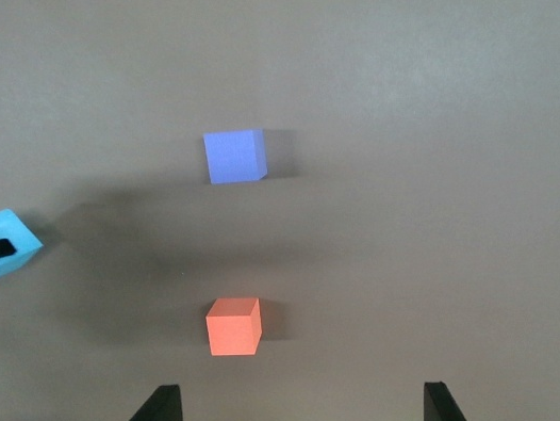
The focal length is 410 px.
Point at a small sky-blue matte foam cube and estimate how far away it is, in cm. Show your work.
Position in the image: (236, 152)
Opposite edges: (208, 159), (264, 153)
Apparent size = sqrt((264 - 208)**2 + (159 - 153)**2) = 56 px
True size ~ 6.8 cm
Distance = focal length * true size / apparent size = 410 * 6.8 / 56 = 49.8 cm
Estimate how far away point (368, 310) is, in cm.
60.8
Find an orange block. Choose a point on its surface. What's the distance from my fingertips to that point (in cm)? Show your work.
Where the fingertips would meet: pixel (303, 390), depth ~ 16.4 cm
Orange block: pixel (234, 319), depth ~ 55.7 cm
Forward = object depth - fingertip depth = 55.7 - 16.4 = 39.3 cm
Right of the fingertips ~ -11.9 cm
Down from the fingertips ~ 4.7 cm
Distance = sqrt(forward**2 + right**2 + down**2) = sqrt(39.3**2 + (-11.9)**2 + 4.7**2) = 41.3 cm
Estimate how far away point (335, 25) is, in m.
0.49
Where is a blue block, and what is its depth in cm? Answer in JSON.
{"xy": [4, 225], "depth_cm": 53.5}
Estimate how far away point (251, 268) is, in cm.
59.6
